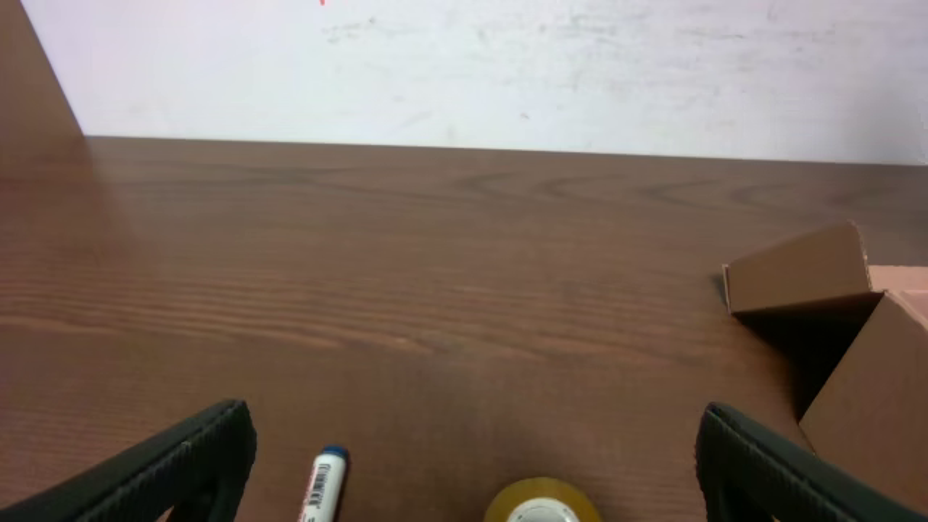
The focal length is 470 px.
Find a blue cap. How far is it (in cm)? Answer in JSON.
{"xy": [334, 450], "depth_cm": 24.0}
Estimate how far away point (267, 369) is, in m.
0.302
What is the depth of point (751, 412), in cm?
27.5
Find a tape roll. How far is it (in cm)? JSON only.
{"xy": [543, 499], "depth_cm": 21.4}
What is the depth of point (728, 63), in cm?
48.4
